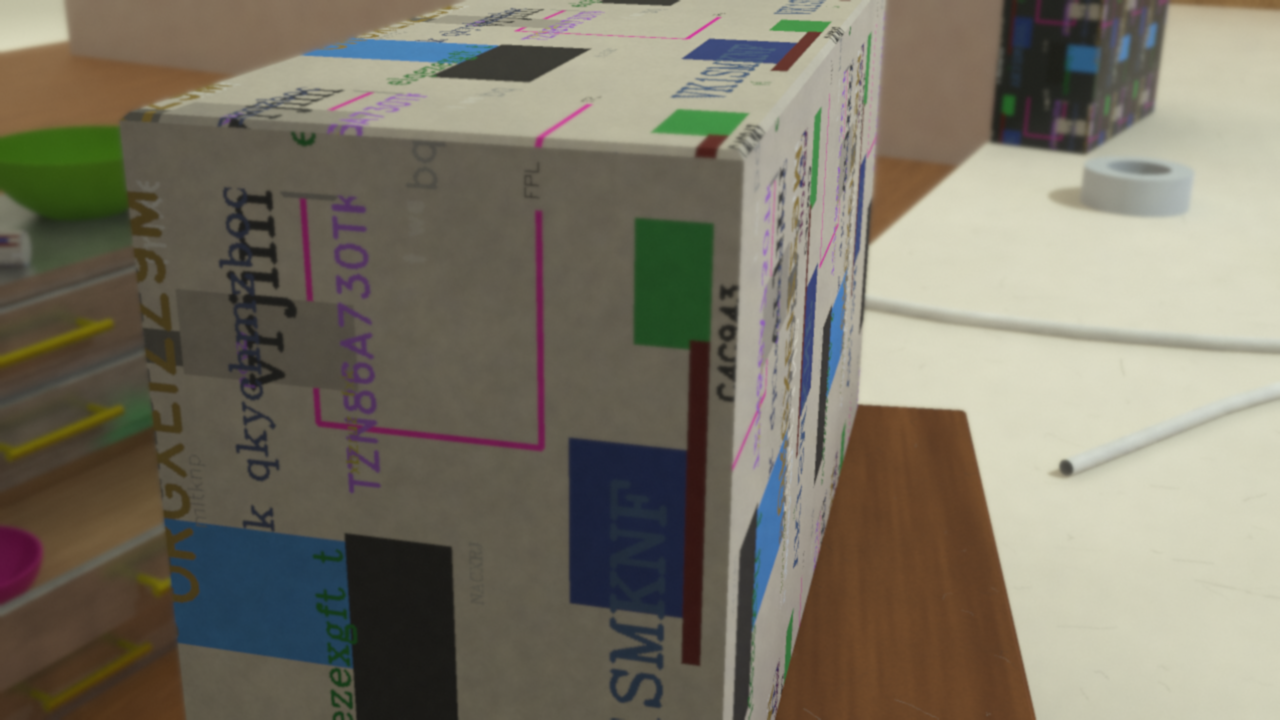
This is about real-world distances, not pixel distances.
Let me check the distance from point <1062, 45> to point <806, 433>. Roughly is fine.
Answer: That's roughly 27 inches.
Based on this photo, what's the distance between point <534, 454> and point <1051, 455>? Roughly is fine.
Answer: Straight line: 13 inches.
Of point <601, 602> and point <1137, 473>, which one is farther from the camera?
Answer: My answer is point <1137, 473>.
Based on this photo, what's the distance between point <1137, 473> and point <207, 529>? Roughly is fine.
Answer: 13 inches
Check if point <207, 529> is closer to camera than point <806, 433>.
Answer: Yep
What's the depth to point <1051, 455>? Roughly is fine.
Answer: Looks like 18 inches.
